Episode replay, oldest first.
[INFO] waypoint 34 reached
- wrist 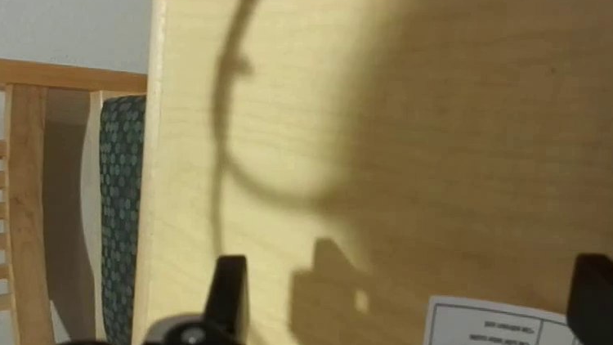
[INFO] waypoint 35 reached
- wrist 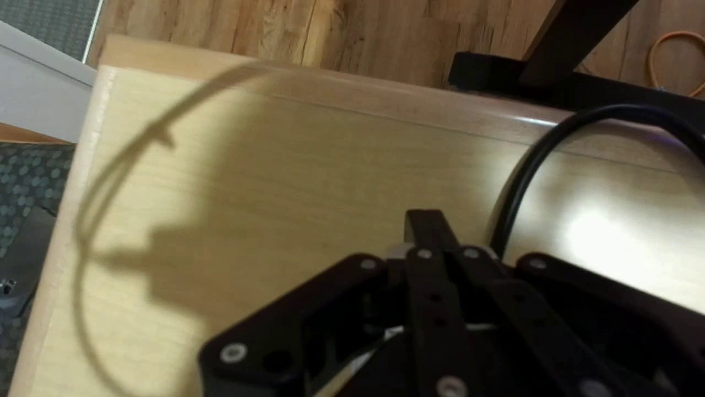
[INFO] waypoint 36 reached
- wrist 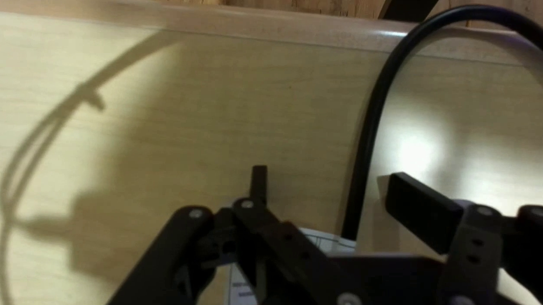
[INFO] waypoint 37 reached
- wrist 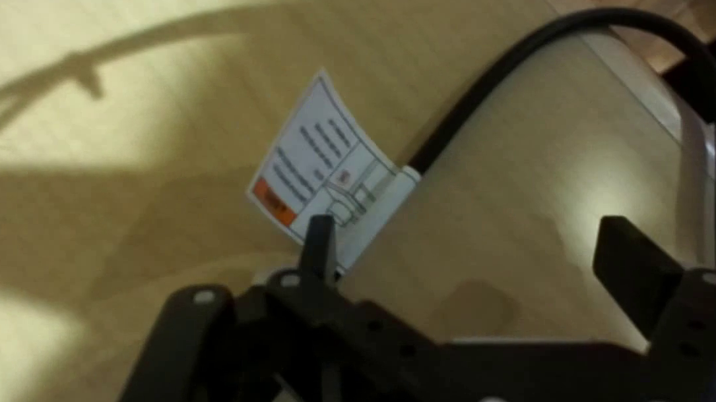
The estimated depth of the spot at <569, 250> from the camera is 183 millimeters.
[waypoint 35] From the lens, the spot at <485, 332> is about 96 millimeters away.
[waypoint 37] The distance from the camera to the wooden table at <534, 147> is 191 millimeters.
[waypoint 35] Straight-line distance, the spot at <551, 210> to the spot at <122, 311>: 238 millimeters.
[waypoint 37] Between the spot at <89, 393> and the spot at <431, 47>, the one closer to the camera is the spot at <89, 393>.
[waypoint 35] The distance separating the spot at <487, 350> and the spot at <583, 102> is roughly 938 millimeters.
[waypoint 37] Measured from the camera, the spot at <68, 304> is 172 millimeters away.
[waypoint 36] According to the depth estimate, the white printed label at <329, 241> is 161 millimeters from the camera.
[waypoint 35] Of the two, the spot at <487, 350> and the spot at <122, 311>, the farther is the spot at <122, 311>.
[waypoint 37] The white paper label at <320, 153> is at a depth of 174 millimeters.
